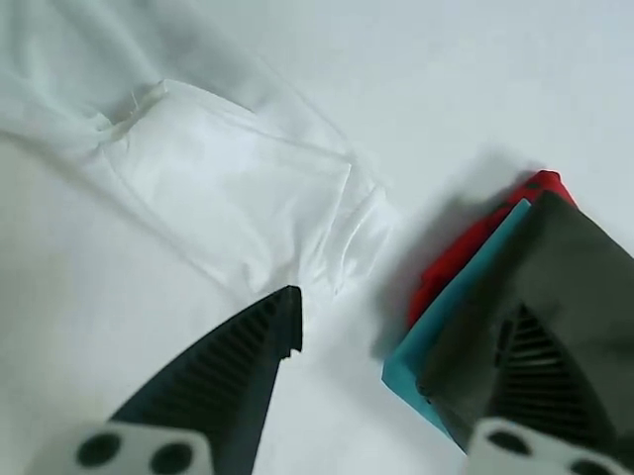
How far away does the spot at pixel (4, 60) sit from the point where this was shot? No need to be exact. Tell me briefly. About 226 mm from the camera.
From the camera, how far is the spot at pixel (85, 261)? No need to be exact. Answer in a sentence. The camera is 240 mm from the spot at pixel (85, 261).
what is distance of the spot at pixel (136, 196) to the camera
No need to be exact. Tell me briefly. Looks like 244 mm.
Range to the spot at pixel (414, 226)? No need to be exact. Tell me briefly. 280 mm or so.
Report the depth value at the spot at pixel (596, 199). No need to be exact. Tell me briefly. Depth: 310 mm.
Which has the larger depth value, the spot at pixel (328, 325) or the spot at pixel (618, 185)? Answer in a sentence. It would be the spot at pixel (618, 185).
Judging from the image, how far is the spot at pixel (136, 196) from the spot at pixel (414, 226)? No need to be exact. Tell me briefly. Around 164 mm, point to point.
